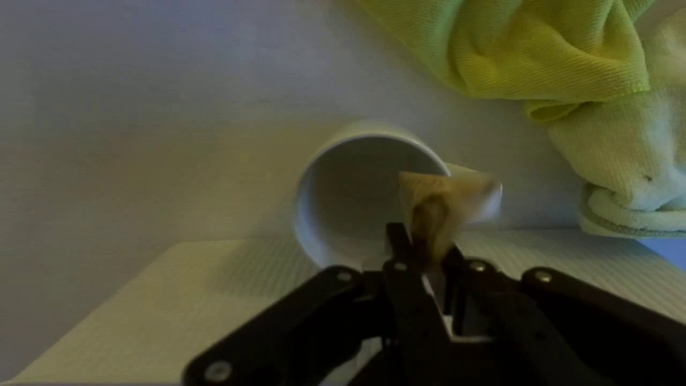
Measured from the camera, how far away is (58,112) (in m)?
0.290

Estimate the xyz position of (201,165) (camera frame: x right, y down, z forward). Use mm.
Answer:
(-109, -23, 301)

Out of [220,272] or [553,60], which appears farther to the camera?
[220,272]

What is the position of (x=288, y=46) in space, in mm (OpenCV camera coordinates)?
(-38, -101, 267)

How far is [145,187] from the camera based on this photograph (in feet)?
1.013

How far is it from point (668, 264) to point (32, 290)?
49.0 centimetres

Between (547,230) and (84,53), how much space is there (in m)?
0.361

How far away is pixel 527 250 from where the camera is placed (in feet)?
0.904

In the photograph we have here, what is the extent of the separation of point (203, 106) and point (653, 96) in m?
0.284

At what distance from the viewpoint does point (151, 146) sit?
29.7 cm

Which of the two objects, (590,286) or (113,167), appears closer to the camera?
(590,286)

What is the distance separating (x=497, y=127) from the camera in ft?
0.912

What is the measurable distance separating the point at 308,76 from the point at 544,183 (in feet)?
0.617

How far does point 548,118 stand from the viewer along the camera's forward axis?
0.821 feet

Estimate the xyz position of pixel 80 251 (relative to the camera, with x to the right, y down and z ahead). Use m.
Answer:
(-0.222, 0.047, 0.331)

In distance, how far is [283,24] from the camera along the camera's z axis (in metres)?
0.262

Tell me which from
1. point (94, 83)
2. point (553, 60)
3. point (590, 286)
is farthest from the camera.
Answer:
point (94, 83)

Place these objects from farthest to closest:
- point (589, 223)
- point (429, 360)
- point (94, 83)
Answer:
point (94, 83) > point (589, 223) > point (429, 360)

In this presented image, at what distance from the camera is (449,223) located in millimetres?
148

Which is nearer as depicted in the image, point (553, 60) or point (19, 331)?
point (553, 60)

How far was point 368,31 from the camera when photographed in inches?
10.24

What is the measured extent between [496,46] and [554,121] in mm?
63

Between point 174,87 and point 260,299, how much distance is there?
0.162 m
